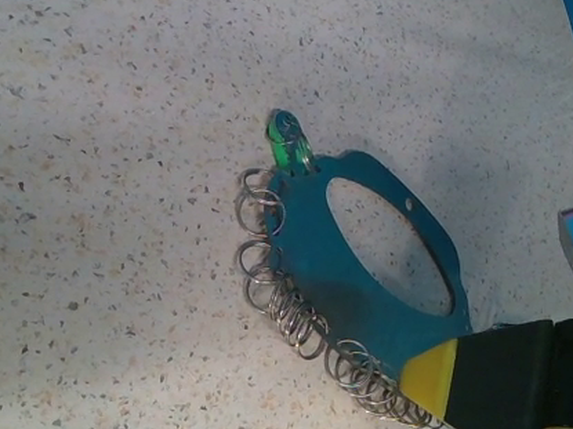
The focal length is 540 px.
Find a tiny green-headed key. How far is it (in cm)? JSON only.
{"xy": [289, 144], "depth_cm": 27.7}
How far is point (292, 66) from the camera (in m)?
0.29
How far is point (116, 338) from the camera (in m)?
0.21
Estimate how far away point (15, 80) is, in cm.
20.6
